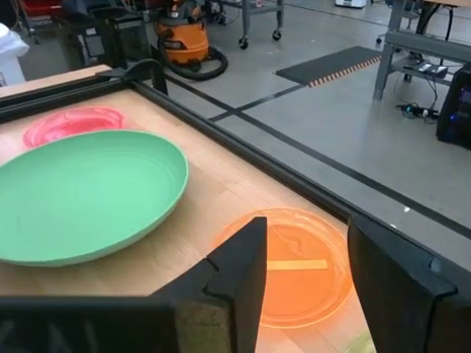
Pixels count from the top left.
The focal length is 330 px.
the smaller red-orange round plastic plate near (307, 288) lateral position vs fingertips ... right: 2.4 cm
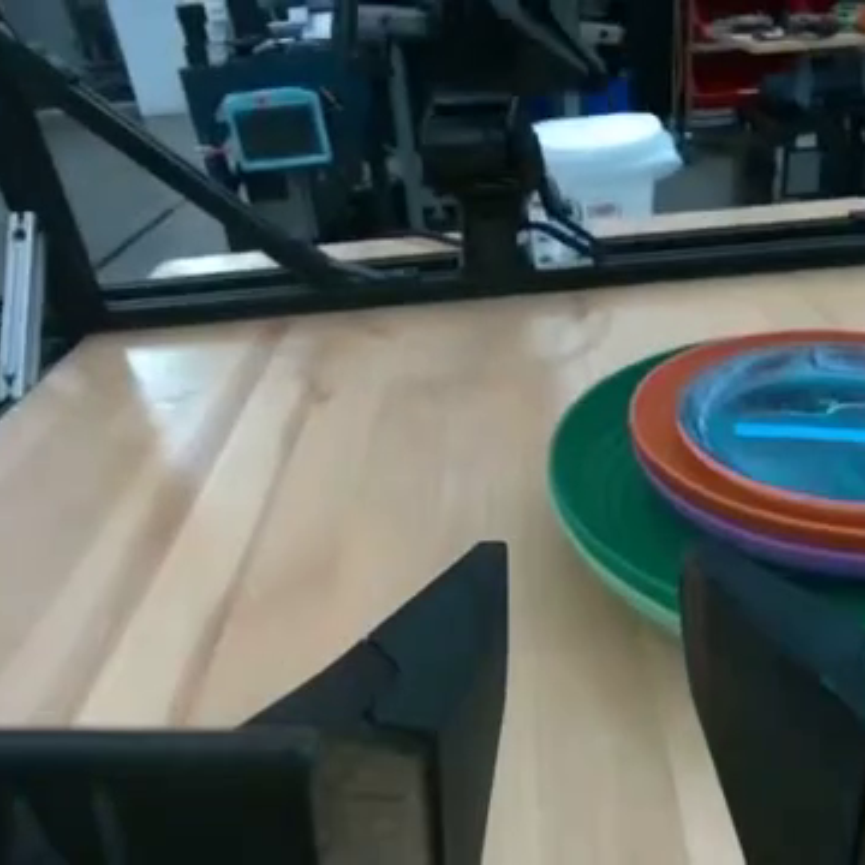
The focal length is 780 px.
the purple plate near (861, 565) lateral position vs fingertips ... right: 11.6 cm
